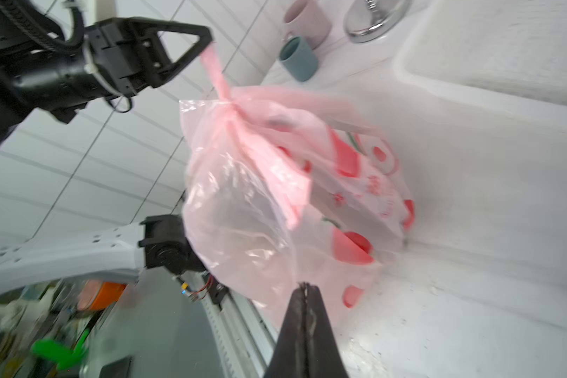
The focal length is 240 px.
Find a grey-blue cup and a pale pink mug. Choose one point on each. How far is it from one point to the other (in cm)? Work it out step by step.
Grey-blue cup: pixel (298, 60), depth ≈ 54.2 cm
Pale pink mug: pixel (305, 21), depth ≈ 57.0 cm
Difference across the image ≈ 10.2 cm
Depth difference = 57.0 - 54.2 = 2.8 cm
Distance = √(difference across the image² + depth difference²) = √(10.2² + 2.8²) = 10.6 cm
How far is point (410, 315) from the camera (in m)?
0.267
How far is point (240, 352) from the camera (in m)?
0.382
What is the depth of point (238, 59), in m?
0.719
